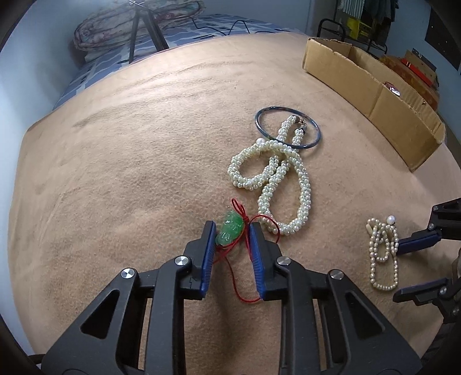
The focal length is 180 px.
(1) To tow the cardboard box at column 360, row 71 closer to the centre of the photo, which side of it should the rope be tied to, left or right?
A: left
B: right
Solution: A
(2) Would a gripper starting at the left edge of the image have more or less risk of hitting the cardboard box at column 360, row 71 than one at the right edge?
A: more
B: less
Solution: B
